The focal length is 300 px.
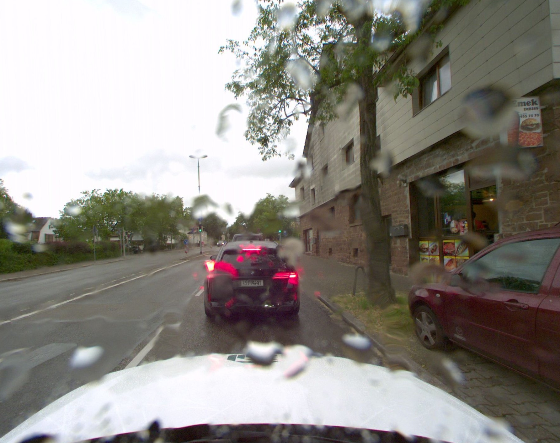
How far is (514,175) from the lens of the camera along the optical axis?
6628 millimetres

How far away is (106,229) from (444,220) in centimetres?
5163

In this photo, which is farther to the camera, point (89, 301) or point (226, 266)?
point (89, 301)

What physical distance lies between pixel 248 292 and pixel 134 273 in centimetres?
1039

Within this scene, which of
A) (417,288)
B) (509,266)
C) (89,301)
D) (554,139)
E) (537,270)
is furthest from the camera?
(89,301)

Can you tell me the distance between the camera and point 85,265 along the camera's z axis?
2106 cm

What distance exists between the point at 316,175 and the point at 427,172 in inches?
458

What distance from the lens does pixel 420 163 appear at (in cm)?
977

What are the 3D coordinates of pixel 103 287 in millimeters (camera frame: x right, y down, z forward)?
(-5836, 2146, 9298)

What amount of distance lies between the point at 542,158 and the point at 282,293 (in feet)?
17.3

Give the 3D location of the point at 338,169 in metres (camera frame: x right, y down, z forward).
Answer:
(2.90, -2.61, 16.25)

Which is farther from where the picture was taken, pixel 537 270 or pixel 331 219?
pixel 331 219

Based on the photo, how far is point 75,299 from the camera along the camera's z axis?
7509mm

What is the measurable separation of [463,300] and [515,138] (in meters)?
4.15

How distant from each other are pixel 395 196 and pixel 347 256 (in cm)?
520

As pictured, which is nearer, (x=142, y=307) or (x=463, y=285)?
(x=463, y=285)

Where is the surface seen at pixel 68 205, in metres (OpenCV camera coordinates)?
(-37.97, -2.79, 50.66)

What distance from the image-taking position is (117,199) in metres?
54.8

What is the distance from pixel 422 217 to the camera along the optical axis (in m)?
10.1

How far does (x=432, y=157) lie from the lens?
9.15 m

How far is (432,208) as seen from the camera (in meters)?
9.56

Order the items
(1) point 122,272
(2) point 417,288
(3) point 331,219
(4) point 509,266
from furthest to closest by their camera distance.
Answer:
(3) point 331,219 → (1) point 122,272 → (2) point 417,288 → (4) point 509,266

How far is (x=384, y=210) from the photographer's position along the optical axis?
11950 millimetres
